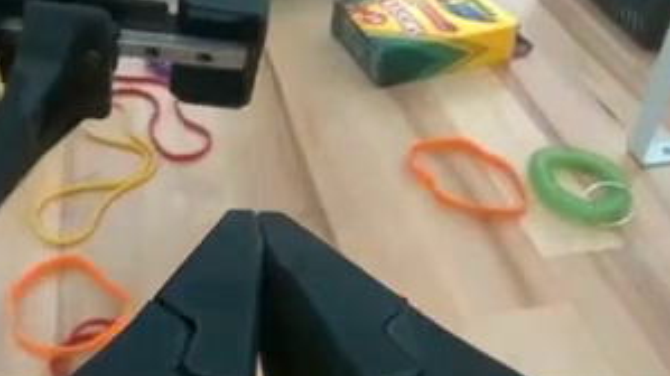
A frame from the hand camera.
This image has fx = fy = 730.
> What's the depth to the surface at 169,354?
2.5 inches
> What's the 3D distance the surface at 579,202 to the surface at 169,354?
14.1 inches
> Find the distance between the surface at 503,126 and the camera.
17.6 inches
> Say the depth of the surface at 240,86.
11.2 inches
